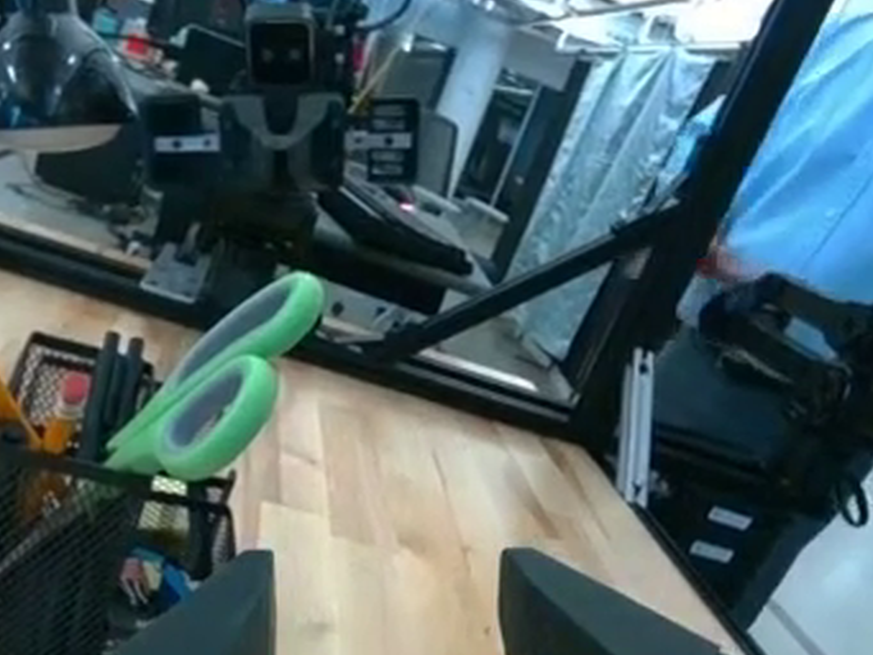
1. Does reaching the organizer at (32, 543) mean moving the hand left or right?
Left.
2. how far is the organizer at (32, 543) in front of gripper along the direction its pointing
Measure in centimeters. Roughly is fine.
Around 13 cm.
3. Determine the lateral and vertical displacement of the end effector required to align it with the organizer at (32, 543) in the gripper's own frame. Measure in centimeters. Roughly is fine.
10 cm to the left, then 6 cm down.
